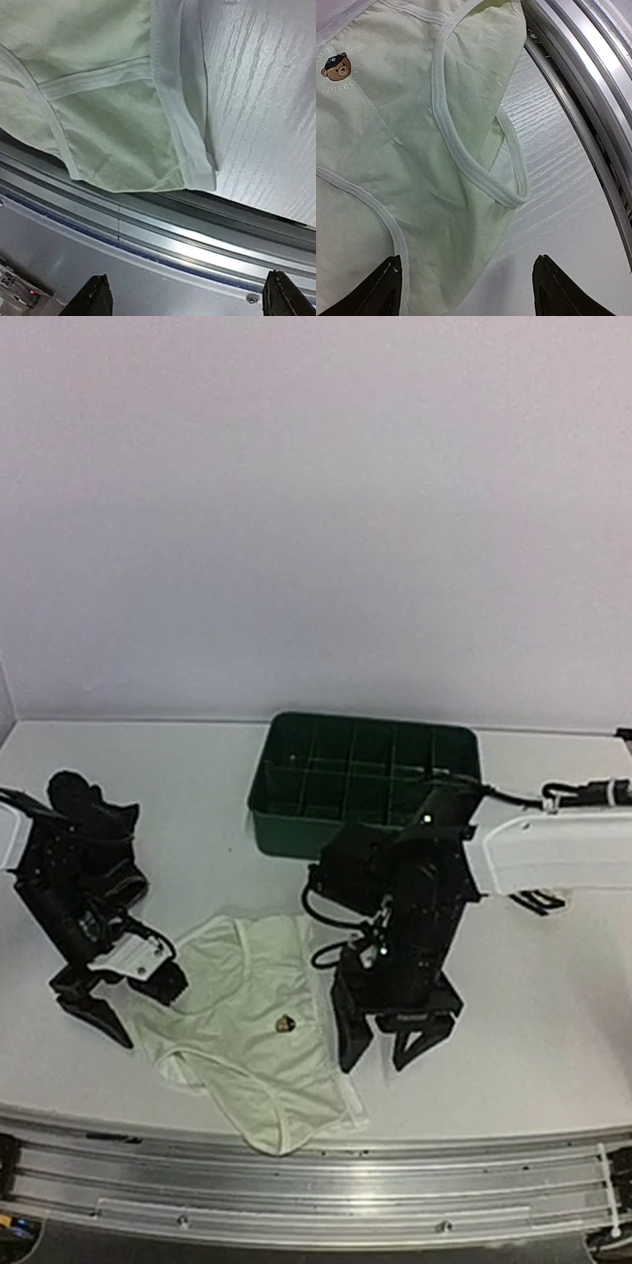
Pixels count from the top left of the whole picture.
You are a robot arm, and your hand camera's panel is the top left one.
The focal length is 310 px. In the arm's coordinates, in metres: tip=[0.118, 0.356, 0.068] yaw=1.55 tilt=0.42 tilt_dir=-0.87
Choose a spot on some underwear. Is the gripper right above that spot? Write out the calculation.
Underwear: pixel (60, 33)
Going straight down, the gripper lands at: (235, 138)
Gap right in the picture ≈ -0.086 m
Gap up in the picture ≈ 0.046 m
Picture right, in the arm's axes = (cos(yaw), sin(yaw)) = (cos(1.55), sin(1.55)) = (0.021, 1.000)
Picture up, in the arm's axes = (-sin(yaw), cos(yaw)) = (-1.000, 0.021)
Move = gap right × picture right + gap up × picture up = -0.086 × (0.021, 1.000) + 0.046 × (-1.000, 0.021) = (-0.048, -0.085) m
Goal = tip + move = (0.118, 0.356) + (-0.048, -0.085) = (0.070, 0.271) m
Distance to move = √((-0.048)² + (-0.085)²) = 0.098 m
Lined up (within 0.02 m)? 0.098 ≥ 0.02, so no
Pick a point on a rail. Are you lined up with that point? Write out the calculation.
Rail: pixel (176, 231)
Going straight down, the gripper lands at: (235, 138)
Gap right in the picture ≈ -0.028 m
Gap up in the picture ≈ -0.082 m
Picture right, in the arm's axes = (cos(yaw), sin(yaw)) = (cos(1.55), sin(1.55)) = (0.021, 1.000)
Picture up, in the arm's axes = (-sin(yaw), cos(yaw)) = (-1.000, 0.021)
Move = gap right × picture right + gap up × picture up = -0.028 × (0.021, 1.000) + (-0.082) × (-1.000, 0.021) = (0.081, -0.030) m
Goal = tip + move = (0.118, 0.356) + (0.081, -0.030) = (0.199, 0.326) m
Distance to move = √(0.081² + (-0.030)²) = 0.086 m
Lined up (within 0.02 m)? 0.086 ≥ 0.02, so no
